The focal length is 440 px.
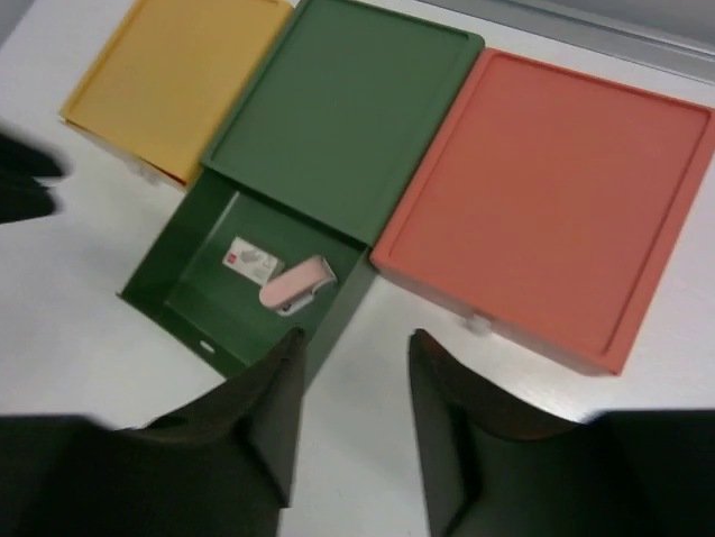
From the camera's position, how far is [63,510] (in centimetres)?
3.2

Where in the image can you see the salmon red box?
(559, 201)

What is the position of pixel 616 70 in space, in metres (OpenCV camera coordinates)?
(0.240, -0.184, 0.403)

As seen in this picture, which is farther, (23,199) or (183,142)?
(183,142)

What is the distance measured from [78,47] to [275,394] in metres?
0.691

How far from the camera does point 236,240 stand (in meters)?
0.430

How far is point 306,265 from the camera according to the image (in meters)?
0.388

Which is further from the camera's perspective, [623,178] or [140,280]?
[140,280]

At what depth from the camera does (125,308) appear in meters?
0.466

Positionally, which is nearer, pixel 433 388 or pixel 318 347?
pixel 433 388

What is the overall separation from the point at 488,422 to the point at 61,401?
0.518 metres

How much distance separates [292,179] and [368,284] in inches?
4.45

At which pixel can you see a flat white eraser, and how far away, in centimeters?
[254,260], 42.0 centimeters

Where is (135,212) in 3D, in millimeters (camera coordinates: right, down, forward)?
(-249, -62, 496)

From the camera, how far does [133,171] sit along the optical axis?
1.684ft

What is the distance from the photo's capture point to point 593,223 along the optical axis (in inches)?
11.86

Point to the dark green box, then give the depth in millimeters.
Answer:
(346, 111), 377 millimeters

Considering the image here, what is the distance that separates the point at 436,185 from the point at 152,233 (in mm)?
320

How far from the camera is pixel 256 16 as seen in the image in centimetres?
43.0

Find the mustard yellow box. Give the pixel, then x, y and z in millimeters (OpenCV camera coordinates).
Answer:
(177,78), at (-177, -187, 436)

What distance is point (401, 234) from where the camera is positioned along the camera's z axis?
1.091 ft
